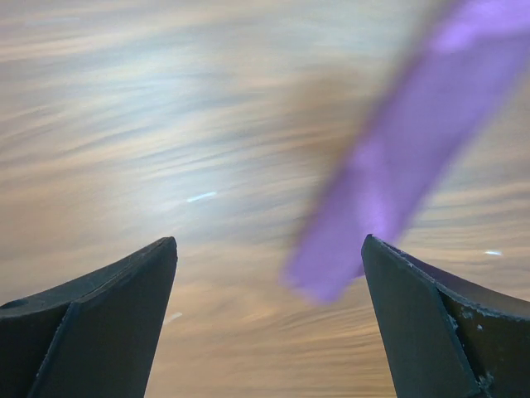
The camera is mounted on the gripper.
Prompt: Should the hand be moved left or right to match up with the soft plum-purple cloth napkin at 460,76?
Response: The answer is right.

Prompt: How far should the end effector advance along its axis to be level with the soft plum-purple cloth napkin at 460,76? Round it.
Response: Approx. 11 cm.

